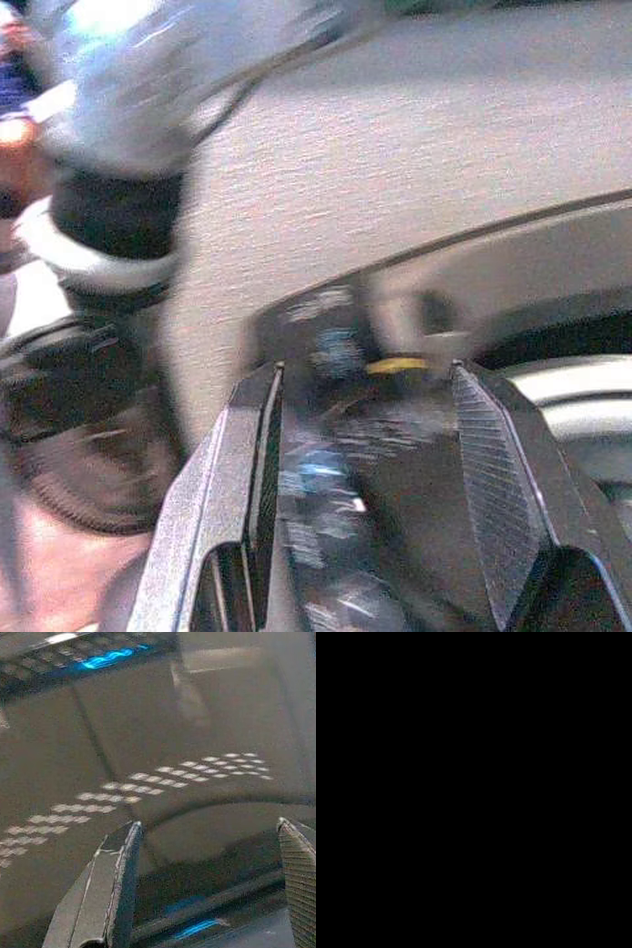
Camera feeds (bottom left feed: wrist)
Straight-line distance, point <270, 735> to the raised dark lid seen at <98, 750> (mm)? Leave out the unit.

161

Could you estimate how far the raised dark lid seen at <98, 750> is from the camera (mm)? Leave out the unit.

311

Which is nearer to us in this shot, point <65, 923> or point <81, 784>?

point <65, 923>

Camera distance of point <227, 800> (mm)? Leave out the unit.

347

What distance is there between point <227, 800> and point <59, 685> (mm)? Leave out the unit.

180

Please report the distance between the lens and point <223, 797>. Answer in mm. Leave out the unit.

346

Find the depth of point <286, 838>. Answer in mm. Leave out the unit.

101

